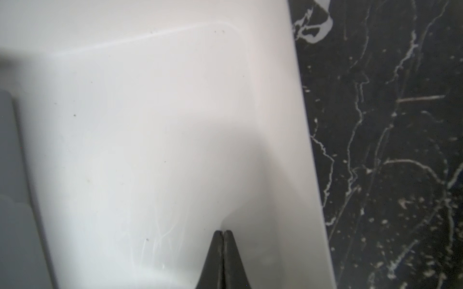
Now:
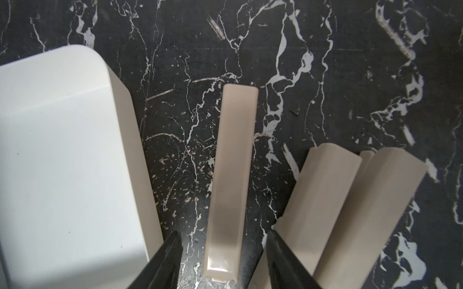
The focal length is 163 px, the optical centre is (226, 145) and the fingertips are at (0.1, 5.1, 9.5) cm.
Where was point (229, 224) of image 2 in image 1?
out of view
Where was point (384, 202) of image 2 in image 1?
out of view
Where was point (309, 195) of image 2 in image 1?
out of view
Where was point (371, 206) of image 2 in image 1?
out of view
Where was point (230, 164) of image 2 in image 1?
out of view
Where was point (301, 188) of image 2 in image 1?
out of view
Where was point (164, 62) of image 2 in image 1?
[441, 49]
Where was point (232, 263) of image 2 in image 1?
out of view
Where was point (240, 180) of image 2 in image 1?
out of view
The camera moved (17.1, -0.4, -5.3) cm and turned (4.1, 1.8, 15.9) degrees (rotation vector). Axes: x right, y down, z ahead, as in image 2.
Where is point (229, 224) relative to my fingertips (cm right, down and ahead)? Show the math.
In image 1: out of view, so can't triangulate
Depth ≈ 11.8 cm
Right of the camera ≈ 0.2 cm
Down from the camera ≈ 5.4 cm
Offset = (right, down, depth) − fingertips = (0.2, 5.4, 11.8) − (0.1, 5.1, 9.5) = (0.1, 0.3, 2.3) cm
Between the fingers? no
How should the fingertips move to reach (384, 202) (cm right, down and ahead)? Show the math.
In image 1: out of view, so can't triangulate
Depth ≈ 11.5 cm
Right of the camera ≈ 11.2 cm
Down from the camera ≈ 3.7 cm
Offset = (right, down, depth) − fingertips = (11.2, 3.7, 11.5) − (0.1, 5.1, 9.5) = (11.1, -1.4, 2.0) cm
Between the fingers? no
